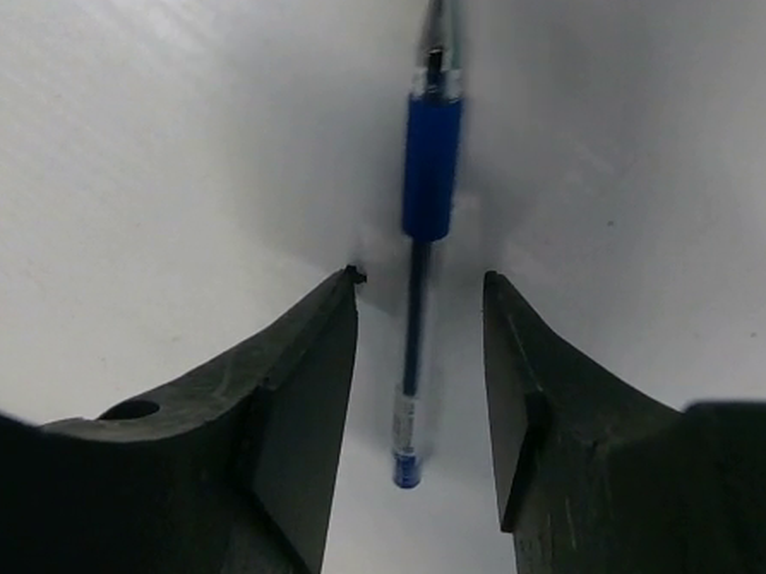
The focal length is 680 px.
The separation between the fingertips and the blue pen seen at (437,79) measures 5.0 centimetres.
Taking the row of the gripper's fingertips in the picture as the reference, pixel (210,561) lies below it.
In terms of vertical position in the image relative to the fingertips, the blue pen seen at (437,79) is further up.
